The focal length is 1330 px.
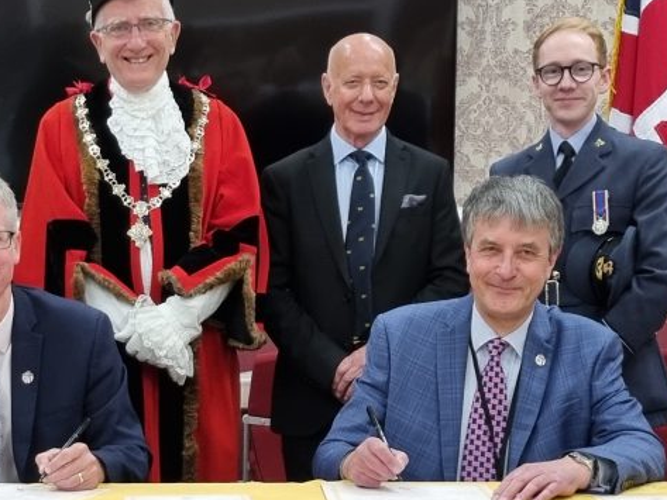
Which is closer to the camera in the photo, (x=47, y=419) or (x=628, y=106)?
(x=47, y=419)

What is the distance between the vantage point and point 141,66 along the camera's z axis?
9.05ft

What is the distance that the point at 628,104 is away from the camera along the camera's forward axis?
4.06m

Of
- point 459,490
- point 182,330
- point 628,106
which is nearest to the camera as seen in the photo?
point 459,490

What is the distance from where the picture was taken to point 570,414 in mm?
2212

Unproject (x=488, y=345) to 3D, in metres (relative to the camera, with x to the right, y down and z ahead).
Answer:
(0.25, 0.16, 2.24)

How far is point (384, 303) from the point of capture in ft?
9.62

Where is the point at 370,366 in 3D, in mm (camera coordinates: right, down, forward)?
(62, 200, 2286)

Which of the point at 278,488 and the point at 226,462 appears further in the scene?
the point at 226,462

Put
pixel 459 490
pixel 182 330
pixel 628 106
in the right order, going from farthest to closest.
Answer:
pixel 628 106 → pixel 182 330 → pixel 459 490

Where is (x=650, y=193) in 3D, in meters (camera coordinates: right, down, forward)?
(0.67, -0.12, 2.96)

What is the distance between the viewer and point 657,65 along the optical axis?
4.07 m

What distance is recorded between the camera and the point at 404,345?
7.43 feet

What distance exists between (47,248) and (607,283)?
1.18m

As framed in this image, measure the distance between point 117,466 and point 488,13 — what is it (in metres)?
3.22

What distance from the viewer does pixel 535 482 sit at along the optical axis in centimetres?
195

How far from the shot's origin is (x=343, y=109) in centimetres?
300

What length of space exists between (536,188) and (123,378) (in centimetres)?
76

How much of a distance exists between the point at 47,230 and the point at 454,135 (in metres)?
2.51

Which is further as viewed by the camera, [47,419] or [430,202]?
[430,202]

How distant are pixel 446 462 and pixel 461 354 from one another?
180mm

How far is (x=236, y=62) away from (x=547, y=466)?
305 centimetres

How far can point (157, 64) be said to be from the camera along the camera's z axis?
2784 mm
